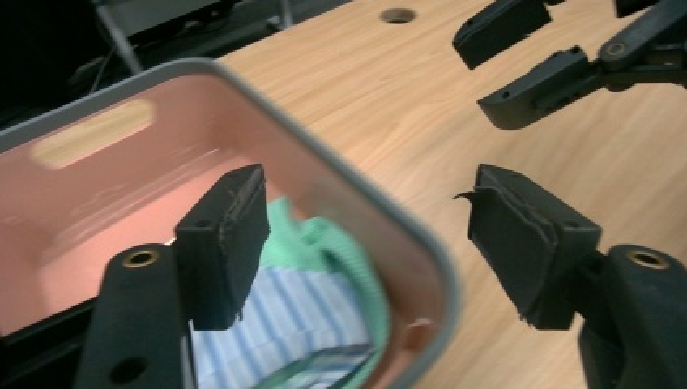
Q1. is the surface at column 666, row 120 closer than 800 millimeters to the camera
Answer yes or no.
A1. yes

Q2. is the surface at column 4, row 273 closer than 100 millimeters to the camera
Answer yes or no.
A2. no

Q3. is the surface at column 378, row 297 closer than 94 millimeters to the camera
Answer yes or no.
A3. no

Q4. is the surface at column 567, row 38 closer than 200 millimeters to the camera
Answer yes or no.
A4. no

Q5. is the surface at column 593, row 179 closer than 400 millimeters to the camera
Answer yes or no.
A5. yes

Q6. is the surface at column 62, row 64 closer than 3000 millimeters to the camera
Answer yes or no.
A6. yes

